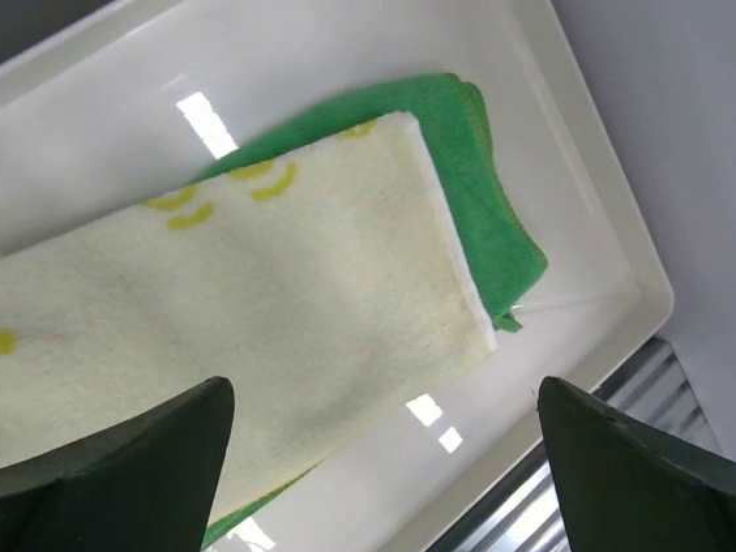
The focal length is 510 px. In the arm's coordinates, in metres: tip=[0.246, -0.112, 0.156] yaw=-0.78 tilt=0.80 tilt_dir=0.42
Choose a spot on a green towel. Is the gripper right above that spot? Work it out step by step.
Green towel: at (506, 264)
Where the gripper would land: (315, 334)
Offset right in the picture ≈ 0.108 m
Offset up in the picture ≈ 0.031 m
Picture right, in the arm's axes = (cos(yaw), sin(yaw)) = (cos(-0.78), sin(-0.78)) = (0.711, -0.703)
Picture up, in the arm's axes = (-sin(yaw), cos(yaw)) = (0.703, 0.711)
Move = offset right × picture right + offset up × picture up = 0.108 × (0.711, -0.703) + 0.031 × (0.703, 0.711) = (0.099, -0.054) m
Goal = tip + move = (0.246, -0.112) + (0.099, -0.054) = (0.345, -0.166) m
Length of the move = √(0.099² + (-0.054)²) = 0.113 m
Lined up (within 0.02 m)? 0.113 ≥ 0.02, so no
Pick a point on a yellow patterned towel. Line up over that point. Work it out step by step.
Yellow patterned towel: at (303, 277)
Where the gripper would land: (315, 334)
Offset right in the picture ≈ -0.005 m
Offset up in the picture ≈ 0.026 m
Picture right, in the arm's axes = (cos(yaw), sin(yaw)) = (cos(-0.78), sin(-0.78)) = (0.711, -0.703)
Picture up, in the arm's axes = (-sin(yaw), cos(yaw)) = (0.703, 0.711)
Move = offset right × picture right + offset up × picture up = -0.005 × (0.711, -0.703) + 0.026 × (0.703, 0.711) = (0.015, 0.022) m
Goal = tip + move = (0.246, -0.112) + (0.015, 0.022) = (0.261, -0.090) m
Length of the move = √(0.015² + 0.022²) = 0.027 m
Lined up to begin with (within 0.02 m)? 0.027 ≥ 0.02, so no
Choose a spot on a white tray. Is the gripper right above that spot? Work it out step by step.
White tray: at (94, 140)
Where the gripper would land: (315, 334)
Offset right in the picture ≈ -0.087 m
Offset up in the picture ≈ 0.082 m
Picture right, in the arm's axes = (cos(yaw), sin(yaw)) = (cos(-0.78), sin(-0.78)) = (0.711, -0.703)
Picture up, in the arm's axes = (-sin(yaw), cos(yaw)) = (0.703, 0.711)
Move = offset right × picture right + offset up × picture up = -0.087 × (0.711, -0.703) + 0.082 × (0.703, 0.711) = (-0.004, 0.119) m
Goal = tip + move = (0.246, -0.112) + (-0.004, 0.119) = (0.242, 0.007) m
Length of the move = √((-0.004)² + 0.119²) = 0.119 m
Lined up (within 0.02 m)? 0.119 ≥ 0.02, so no
